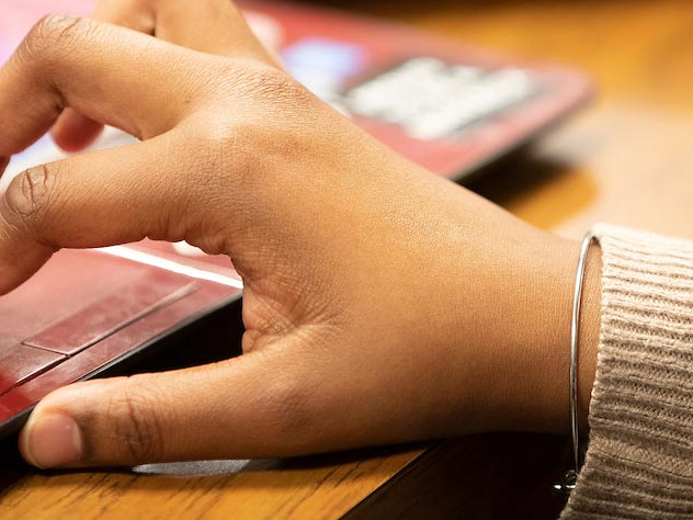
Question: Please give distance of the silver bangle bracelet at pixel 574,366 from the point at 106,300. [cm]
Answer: 11.0cm

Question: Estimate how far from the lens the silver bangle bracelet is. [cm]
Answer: 48.8cm

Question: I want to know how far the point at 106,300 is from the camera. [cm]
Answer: 50.1cm

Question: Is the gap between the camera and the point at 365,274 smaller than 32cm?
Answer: nope

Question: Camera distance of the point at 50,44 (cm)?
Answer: 49.7cm

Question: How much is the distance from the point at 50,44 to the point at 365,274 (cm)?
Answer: 9.3cm

